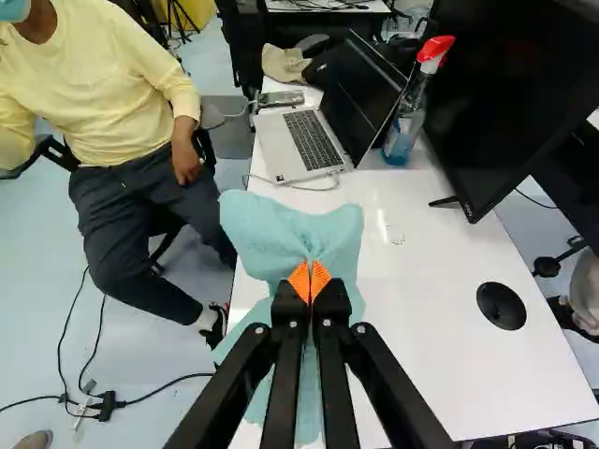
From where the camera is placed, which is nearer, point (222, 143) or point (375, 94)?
point (375, 94)

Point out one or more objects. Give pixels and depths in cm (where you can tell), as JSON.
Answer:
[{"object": "towel", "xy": [281, 229]}, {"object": "spray bottle", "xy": [406, 122], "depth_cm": 52.9}, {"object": "monitor", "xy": [514, 94], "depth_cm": 35.4}, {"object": "table", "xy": [440, 281], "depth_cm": 43.9}, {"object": "open laptop", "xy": [313, 139], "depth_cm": 65.1}]

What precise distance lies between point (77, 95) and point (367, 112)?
0.817 metres

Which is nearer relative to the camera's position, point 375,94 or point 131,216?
point 375,94

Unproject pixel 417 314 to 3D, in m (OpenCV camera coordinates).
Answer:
(0.199, 0.147, 0.403)

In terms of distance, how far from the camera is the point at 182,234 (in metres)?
1.389

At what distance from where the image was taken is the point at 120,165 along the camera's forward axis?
0.769 metres

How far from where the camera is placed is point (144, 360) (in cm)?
102.5

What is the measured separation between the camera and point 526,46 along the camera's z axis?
324mm

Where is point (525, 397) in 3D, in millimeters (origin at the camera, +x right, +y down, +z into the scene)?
(342, 256, 335)

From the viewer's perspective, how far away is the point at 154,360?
1027 millimetres

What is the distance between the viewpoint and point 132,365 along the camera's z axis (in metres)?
1.014

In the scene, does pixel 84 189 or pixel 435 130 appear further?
pixel 84 189

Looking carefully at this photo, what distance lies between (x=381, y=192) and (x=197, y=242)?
1185 mm

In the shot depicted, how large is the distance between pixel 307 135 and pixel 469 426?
2.342 feet

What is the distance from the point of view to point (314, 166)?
1.939 feet

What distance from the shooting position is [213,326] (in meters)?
0.962

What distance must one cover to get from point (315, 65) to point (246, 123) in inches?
32.43
